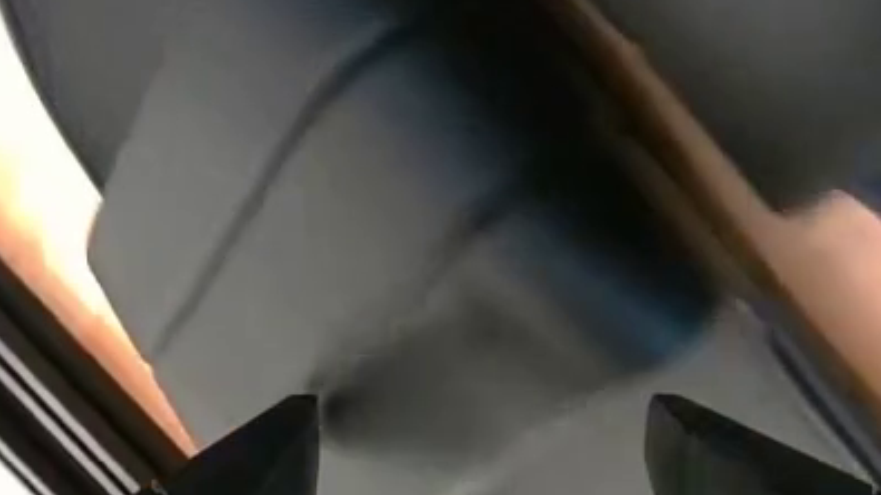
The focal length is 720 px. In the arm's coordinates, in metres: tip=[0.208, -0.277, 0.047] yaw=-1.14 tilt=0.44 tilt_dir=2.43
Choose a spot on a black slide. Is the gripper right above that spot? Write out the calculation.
Black slide: pixel (413, 226)
Where the gripper would land: (463, 425)
Offset right in the image ≈ -0.009 m
Offset up in the image ≈ 0.031 m
Image right, in the arm's axes = (cos(yaw), sin(yaw)) = (cos(-1.14), sin(-1.14)) = (0.418, -0.909)
Image up, in the arm's axes = (-sin(yaw), cos(yaw)) = (0.909, 0.418)
Move = offset right · image right + offset up · image up = -0.009 · (0.418, -0.909) + 0.031 · (0.909, 0.418) = (0.024, 0.021) m
Goal = tip + move = (0.208, -0.277) + (0.024, 0.021) = (0.232, -0.256) m
Distance to move = √(0.024² + 0.021²) = 0.032 m
Lined up (within 0.02 m)? 0.032 ≥ 0.02, so no
